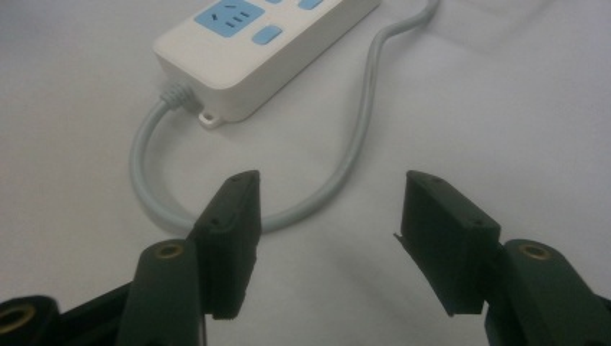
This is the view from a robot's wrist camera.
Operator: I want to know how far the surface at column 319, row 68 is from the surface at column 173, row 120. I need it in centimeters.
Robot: About 9.9 cm
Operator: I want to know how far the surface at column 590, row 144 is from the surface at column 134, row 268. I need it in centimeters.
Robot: About 24.4 cm
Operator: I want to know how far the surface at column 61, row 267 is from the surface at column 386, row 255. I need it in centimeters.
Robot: About 15.5 cm
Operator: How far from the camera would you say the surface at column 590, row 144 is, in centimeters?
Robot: About 17.0 cm
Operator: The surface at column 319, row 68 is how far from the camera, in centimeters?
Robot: About 20.9 cm
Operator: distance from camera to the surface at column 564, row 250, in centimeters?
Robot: About 14.2 cm
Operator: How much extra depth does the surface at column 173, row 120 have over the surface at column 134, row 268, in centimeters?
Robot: About 4.6 cm
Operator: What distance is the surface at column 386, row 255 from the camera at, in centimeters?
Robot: About 14.5 cm
